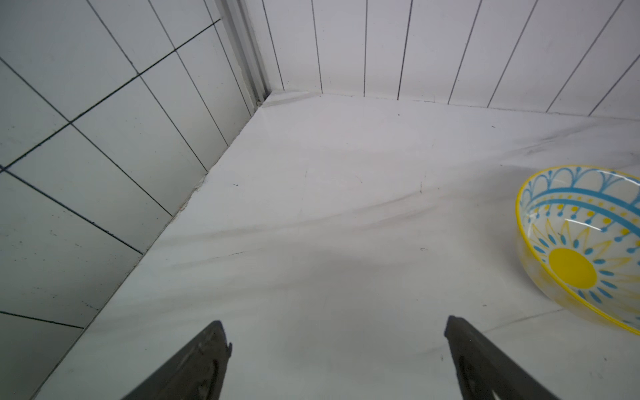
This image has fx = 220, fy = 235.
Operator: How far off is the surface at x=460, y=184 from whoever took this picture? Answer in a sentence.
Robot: The camera is 238 millimetres from the surface at x=460, y=184.
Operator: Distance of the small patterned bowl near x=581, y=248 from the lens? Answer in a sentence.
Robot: That's 180 millimetres.
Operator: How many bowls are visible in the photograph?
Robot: There is one bowl visible.
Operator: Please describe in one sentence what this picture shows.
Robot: The picture shows a patterned bowl in yellow, blue and white on a pale, marble-like surface bordered by white tiled walls, with two dark gripper fingers visible at the bottom edge.
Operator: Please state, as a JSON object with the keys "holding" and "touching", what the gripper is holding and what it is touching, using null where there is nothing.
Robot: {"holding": null, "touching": null}
